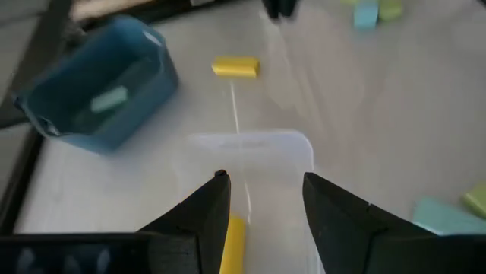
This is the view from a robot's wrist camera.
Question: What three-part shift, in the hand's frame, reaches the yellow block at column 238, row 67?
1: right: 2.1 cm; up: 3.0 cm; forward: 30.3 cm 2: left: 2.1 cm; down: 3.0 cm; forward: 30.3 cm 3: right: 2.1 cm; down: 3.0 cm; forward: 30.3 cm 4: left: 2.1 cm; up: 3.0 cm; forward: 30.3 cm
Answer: 4: left: 2.1 cm; up: 3.0 cm; forward: 30.3 cm

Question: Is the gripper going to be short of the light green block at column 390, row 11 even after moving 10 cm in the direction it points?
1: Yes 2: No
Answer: 1: Yes

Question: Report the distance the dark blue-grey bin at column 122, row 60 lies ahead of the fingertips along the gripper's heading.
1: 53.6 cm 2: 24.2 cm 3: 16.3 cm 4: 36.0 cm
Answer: 4: 36.0 cm

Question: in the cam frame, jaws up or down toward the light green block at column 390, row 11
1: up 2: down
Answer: 1: up

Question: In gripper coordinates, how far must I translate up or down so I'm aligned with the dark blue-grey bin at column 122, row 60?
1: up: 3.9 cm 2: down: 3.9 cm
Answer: 1: up: 3.9 cm

